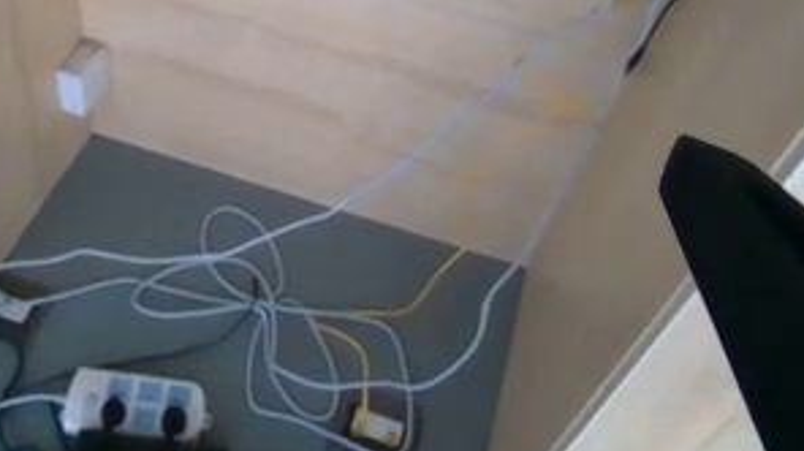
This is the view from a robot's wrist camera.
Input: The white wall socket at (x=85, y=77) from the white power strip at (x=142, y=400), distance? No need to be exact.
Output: They're about 444 mm apart.
